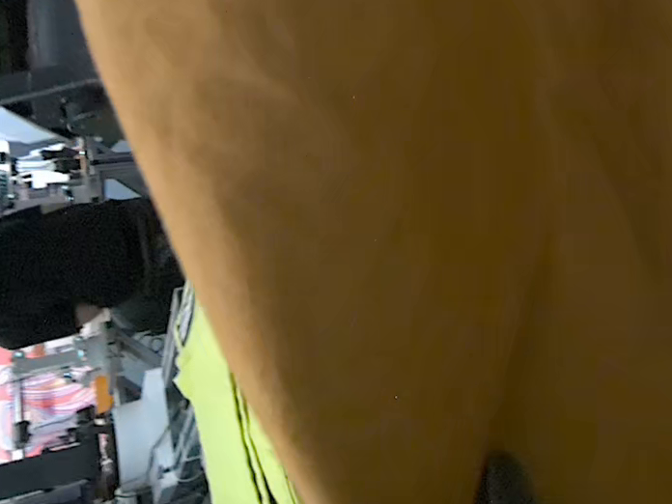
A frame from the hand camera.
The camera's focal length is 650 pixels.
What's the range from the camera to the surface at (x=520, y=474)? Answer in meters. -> Roughly 0.089 m from the viewpoint.
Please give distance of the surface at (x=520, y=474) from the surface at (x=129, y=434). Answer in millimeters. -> My estimate is 999 mm.
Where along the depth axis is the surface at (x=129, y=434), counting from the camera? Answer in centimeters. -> Close to 101.8 cm.
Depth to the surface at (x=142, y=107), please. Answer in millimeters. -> Approximately 81 mm.
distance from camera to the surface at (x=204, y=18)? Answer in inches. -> About 3.0 in.
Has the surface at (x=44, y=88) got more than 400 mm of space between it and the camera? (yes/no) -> no
